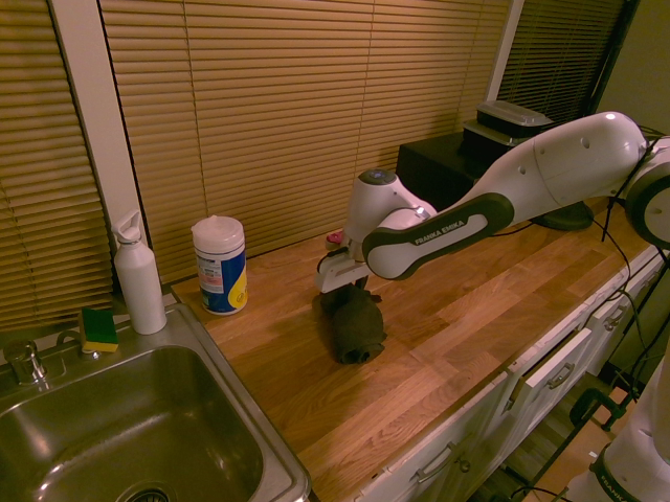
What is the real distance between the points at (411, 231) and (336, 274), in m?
0.238
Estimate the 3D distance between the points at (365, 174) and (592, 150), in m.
0.356
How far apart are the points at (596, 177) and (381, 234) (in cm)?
30.5
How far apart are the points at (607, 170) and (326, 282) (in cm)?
50.4
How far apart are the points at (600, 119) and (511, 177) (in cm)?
12.2
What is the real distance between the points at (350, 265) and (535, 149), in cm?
40.4
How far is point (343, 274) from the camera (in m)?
0.858
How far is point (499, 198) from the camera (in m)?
0.584
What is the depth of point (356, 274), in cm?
88.5
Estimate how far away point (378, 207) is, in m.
0.751
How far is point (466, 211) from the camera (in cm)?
60.4
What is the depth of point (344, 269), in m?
0.853
